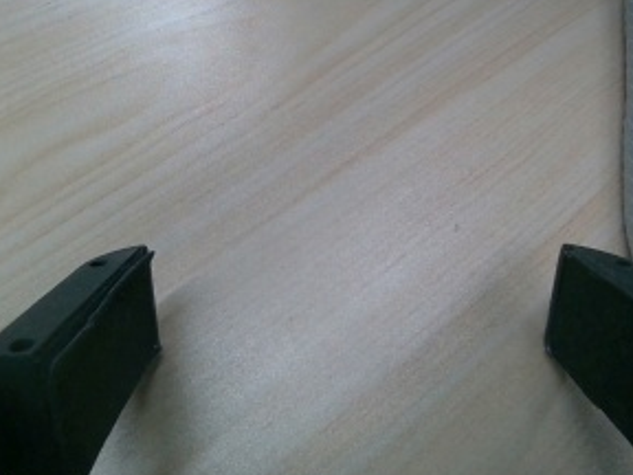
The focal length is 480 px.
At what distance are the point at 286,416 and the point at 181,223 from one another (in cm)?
5.3

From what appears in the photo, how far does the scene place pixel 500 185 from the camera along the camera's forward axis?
0.411ft

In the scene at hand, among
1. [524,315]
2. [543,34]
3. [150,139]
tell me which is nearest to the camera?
[524,315]

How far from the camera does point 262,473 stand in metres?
0.092

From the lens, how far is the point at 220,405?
9.8 centimetres

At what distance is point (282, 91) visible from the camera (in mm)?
140

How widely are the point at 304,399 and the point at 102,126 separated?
93mm

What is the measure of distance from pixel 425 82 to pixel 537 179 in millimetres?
43

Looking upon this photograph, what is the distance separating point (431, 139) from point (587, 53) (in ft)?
0.208

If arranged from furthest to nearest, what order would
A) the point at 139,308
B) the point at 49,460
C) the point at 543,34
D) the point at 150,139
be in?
the point at 543,34
the point at 150,139
the point at 139,308
the point at 49,460

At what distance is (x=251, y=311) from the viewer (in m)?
0.108

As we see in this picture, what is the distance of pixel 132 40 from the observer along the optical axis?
0.150 meters

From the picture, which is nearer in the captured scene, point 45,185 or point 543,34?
point 45,185

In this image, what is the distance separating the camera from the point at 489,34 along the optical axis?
153mm

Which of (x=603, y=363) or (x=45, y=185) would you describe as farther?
(x=45, y=185)

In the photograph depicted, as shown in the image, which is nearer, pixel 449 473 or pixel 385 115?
pixel 449 473

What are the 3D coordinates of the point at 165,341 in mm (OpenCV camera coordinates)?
(-33, 23, 104)

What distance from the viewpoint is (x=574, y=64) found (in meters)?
0.147

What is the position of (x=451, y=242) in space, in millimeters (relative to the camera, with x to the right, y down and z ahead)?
(33, 1, 117)

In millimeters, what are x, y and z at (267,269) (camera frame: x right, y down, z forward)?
(-12, 8, 113)

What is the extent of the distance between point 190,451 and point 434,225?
0.075 metres

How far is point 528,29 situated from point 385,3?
4.7 centimetres

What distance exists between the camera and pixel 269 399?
98 mm
